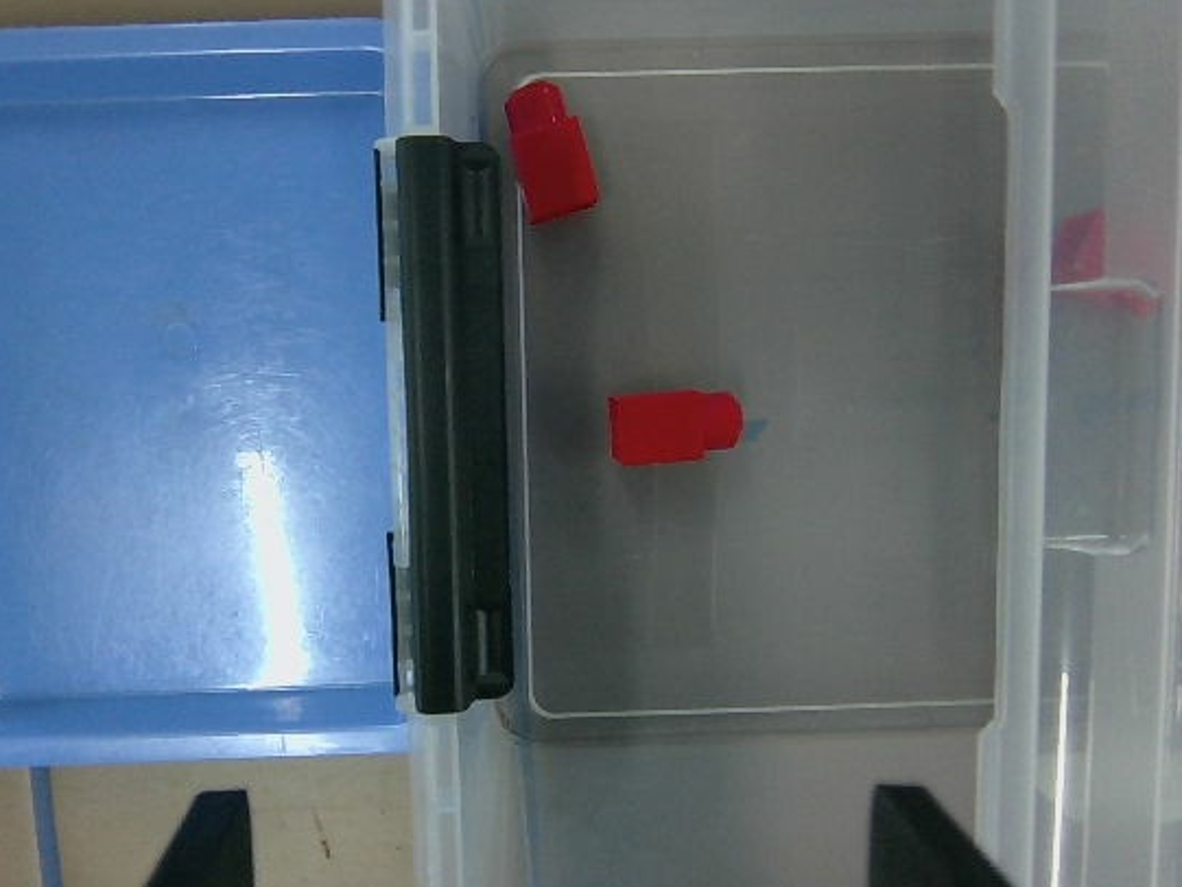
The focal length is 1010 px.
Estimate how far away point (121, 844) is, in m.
0.496
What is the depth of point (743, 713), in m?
0.495
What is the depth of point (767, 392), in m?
0.482
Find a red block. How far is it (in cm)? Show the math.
Location: (674, 424)
Edge pixels: (610, 432), (742, 421)
Size in the image = sqrt((742 - 610)**2 + (432 - 421)**2) = 132 px
Physical size ~ 6.0 cm
Depth = focal length * physical size / size in the image = 1010 * 6.0 / 132 = 45.9 cm
